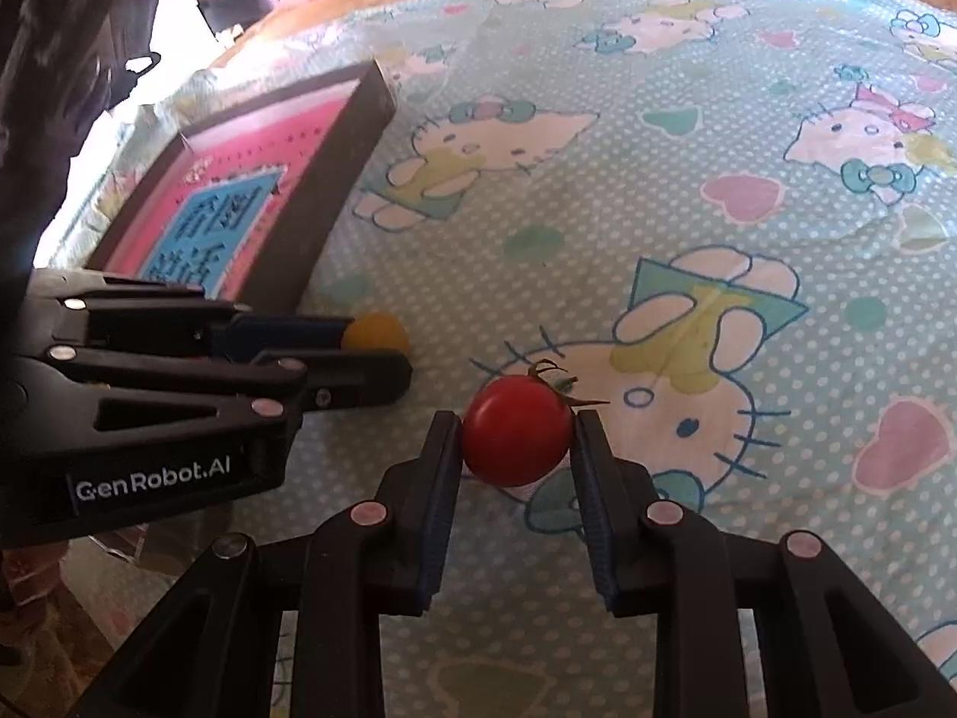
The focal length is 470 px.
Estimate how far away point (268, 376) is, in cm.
10.0
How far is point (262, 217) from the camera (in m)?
0.24
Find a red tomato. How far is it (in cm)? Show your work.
Location: (515, 430)
Edge pixels: (479, 390), (564, 457)
Size in pixels = √((564 - 479)² + (457 - 390)²) = 108 px
Actual size ≈ 2.7 cm
Distance = focal length × actual size / size in pixels = 470 × 2.7 / 108 = 11.8 cm
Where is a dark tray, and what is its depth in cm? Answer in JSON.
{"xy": [342, 168], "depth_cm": 23.2}
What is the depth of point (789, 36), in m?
0.24
